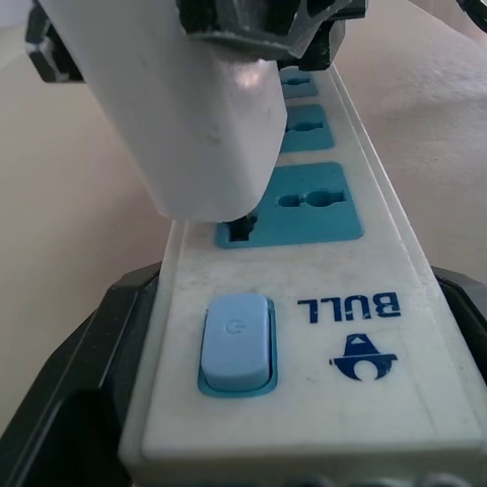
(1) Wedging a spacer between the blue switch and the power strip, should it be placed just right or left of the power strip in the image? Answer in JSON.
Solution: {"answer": "left"}
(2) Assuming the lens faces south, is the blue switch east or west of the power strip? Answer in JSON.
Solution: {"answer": "east"}
